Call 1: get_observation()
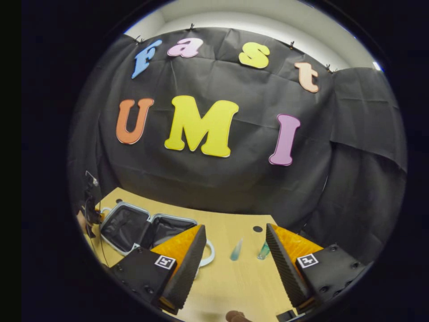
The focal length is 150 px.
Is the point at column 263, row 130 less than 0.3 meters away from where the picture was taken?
No
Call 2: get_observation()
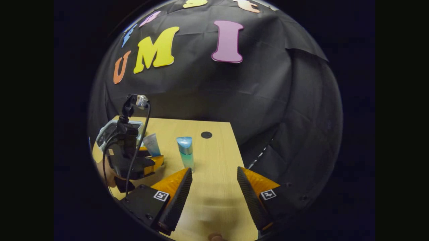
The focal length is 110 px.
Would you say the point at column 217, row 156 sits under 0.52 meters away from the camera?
Yes
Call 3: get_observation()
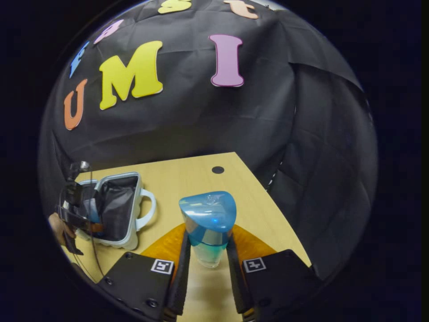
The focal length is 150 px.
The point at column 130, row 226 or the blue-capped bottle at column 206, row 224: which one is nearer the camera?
Between the point at column 130, row 226 and the blue-capped bottle at column 206, row 224, the lens is nearest to the blue-capped bottle at column 206, row 224.
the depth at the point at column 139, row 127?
The depth of the point at column 139, row 127 is 0.573 meters.
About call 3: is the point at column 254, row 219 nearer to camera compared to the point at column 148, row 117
Yes
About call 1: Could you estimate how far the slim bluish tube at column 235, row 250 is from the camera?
The image puts the slim bluish tube at column 235, row 250 at a depth of 0.421 meters.
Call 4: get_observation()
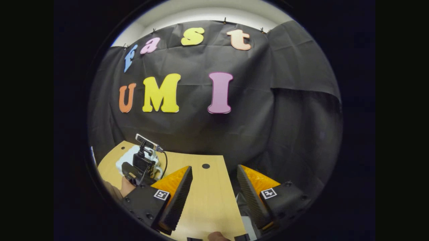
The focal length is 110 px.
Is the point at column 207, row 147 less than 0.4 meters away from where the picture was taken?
No
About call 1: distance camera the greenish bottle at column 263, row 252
From the lens, the greenish bottle at column 263, row 252 is about 0.405 meters away.
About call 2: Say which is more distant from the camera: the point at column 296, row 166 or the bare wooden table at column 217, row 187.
Of the point at column 296, row 166 and the bare wooden table at column 217, row 187, the one farther from the camera is the point at column 296, row 166.
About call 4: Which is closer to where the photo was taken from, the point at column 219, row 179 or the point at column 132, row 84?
In the depth comparison of the point at column 219, row 179 and the point at column 132, row 84, the closer one is the point at column 219, row 179.
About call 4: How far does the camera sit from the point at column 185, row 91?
The point at column 185, row 91 is at a depth of 0.674 meters.
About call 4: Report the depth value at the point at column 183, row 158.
The distance between the lens and the point at column 183, row 158 is 0.736 meters.
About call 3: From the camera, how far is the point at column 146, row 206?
The z-distance from the camera to the point at column 146, row 206 is 0.422 meters.
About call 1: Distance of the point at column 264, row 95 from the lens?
From where the picture was taken, the point at column 264, row 95 is about 0.671 meters away.
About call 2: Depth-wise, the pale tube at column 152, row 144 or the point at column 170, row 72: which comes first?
Looking at the pale tube at column 152, row 144 and the point at column 170, row 72, the camera sits closer to the pale tube at column 152, row 144.
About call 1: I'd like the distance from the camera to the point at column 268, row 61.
By my estimate, the point at column 268, row 61 is 0.622 meters from the camera.
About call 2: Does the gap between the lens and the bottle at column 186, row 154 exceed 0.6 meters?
No
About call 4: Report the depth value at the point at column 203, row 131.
The point at column 203, row 131 appears at a camera distance of 0.750 meters.
